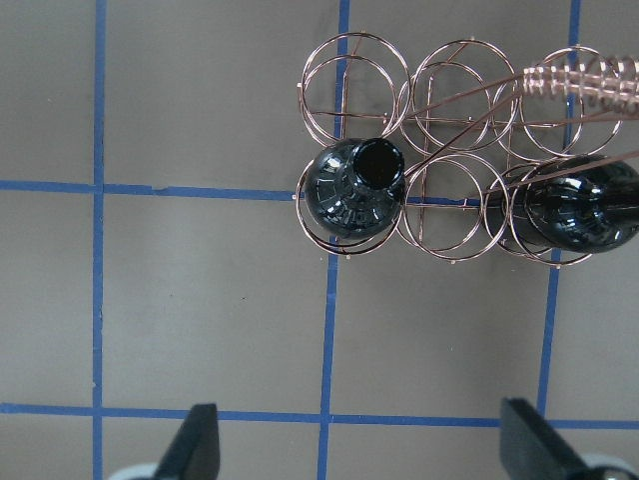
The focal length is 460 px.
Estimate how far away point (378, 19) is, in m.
0.466
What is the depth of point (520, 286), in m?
0.495
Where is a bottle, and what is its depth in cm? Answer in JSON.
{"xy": [355, 184], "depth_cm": 23.2}
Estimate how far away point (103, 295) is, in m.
0.483
